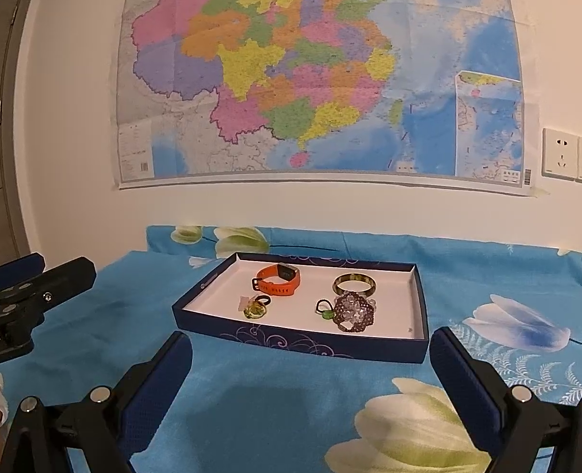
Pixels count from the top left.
(1) Please report the distance between the lens and the tray at (308, 342). Give it in m. Answer in a sentence.
Solution: The tray at (308, 342) sits 0.286 m from the camera.
(2) Please report the distance between the lens and point (459, 138). Give it in m. Answer in a sentence.
Solution: Point (459, 138) sits 0.416 m from the camera.
(3) Please report the distance between the lens and point (178, 103). Give it in m. Answer in a sentence.
Solution: Point (178, 103) sits 0.560 m from the camera.
(4) Please report the distance between the lens and point (251, 69). Give it in m. Answer in a sentence.
Solution: Point (251, 69) sits 0.490 m from the camera.
(5) Please report the distance between the lens and point (149, 48). Give it in m. Answer in a sentence.
Solution: Point (149, 48) sits 0.540 m from the camera.
(6) Please report the distance between the lens and point (518, 288). Give it in m. Answer in a sentence.
Solution: Point (518, 288) sits 0.362 m from the camera.
